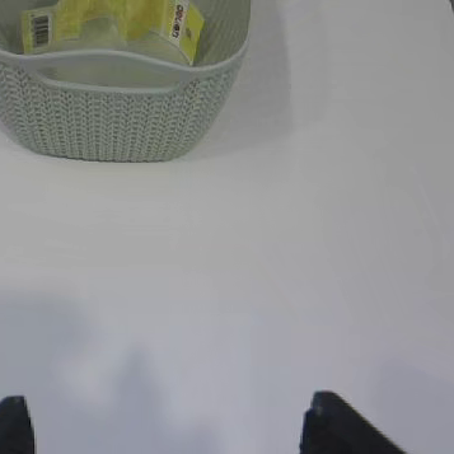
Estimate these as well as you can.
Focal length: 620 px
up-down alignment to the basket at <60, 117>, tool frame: 14 mm up.
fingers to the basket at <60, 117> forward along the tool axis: 246 mm.
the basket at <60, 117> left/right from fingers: 52 mm left.
